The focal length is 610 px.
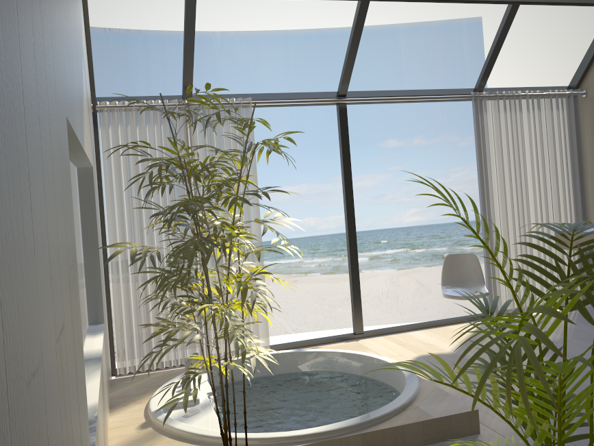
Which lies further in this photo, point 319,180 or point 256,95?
point 319,180

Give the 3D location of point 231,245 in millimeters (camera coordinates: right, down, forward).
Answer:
(-246, 84, 2296)

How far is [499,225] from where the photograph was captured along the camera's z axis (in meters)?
5.58

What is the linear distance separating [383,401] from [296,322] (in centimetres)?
1221

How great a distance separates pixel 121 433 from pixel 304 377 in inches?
56.2

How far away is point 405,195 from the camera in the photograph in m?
15.9

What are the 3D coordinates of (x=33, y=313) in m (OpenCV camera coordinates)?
(-0.33, 0.11, 0.77)

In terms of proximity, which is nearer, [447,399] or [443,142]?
[447,399]

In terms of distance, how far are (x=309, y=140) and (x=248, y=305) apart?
13636 mm

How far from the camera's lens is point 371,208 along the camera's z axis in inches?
625

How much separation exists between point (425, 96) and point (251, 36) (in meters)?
10.8

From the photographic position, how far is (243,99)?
4.90 metres

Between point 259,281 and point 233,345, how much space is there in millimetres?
2815

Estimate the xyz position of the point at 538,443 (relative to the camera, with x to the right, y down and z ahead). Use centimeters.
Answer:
(58, 52, 147)

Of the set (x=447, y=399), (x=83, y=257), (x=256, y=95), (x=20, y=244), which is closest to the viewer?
(x=20, y=244)

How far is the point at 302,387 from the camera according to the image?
4.07m

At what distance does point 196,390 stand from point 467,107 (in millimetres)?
14768

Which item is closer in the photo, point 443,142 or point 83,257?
point 83,257

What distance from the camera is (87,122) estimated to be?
3.40 metres

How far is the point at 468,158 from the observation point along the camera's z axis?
51.8 ft

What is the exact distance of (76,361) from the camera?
4.56ft

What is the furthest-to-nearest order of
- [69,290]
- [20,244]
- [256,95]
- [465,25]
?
[465,25] > [256,95] > [69,290] > [20,244]

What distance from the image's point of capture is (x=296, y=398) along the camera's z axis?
3.87 metres
